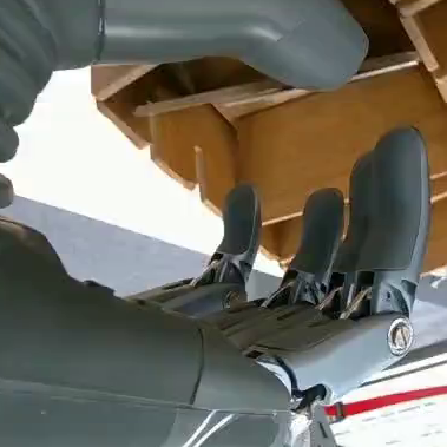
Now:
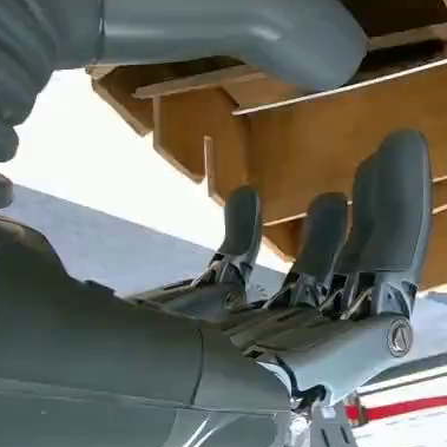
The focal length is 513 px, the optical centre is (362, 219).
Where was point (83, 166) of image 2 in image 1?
[68, 173]
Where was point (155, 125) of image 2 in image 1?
[152, 139]
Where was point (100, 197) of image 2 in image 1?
[84, 202]
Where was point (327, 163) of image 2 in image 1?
[307, 170]
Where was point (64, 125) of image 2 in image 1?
[52, 134]
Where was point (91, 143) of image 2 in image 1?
[77, 151]
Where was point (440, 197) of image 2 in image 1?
hidden
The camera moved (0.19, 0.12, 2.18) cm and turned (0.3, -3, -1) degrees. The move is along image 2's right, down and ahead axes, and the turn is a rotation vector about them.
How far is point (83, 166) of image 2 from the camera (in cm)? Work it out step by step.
In image 1: (68, 173)
Lens distortion: small
With the camera's turn undone = (68, 173) rotated by (-0.3, 3, 1) degrees = (104, 172)
Parallax in x = 104 - 83 = 21 px
Pixels from centre = 104 - 362 = -258 px
Depth = (focal length * move right - pixels from centre * move ahead) / parallax = (513 * 0.19 - (-258) * 2.18) / 21 = (97.47 - (-562.44)) / 21 = 659.91 / 21 = 31.4 cm
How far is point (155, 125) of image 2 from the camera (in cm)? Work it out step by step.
In image 1: (152, 139)
Lens distortion: small
With the camera's turn undone = (152, 139) rotated by (-0.3, 3, 1) degrees = (184, 140)
Parallax in x = 184 - 155 = 29 px
Pixels from centre = 184 - 362 = -178 px
Depth = (focal length * move right - pixels from centre * move ahead) / parallax = (513 * 0.19 - (-178) * 2.18) / 29 = (97.47 - (-388.04)) / 29 = 485.51 / 29 = 16.7 cm
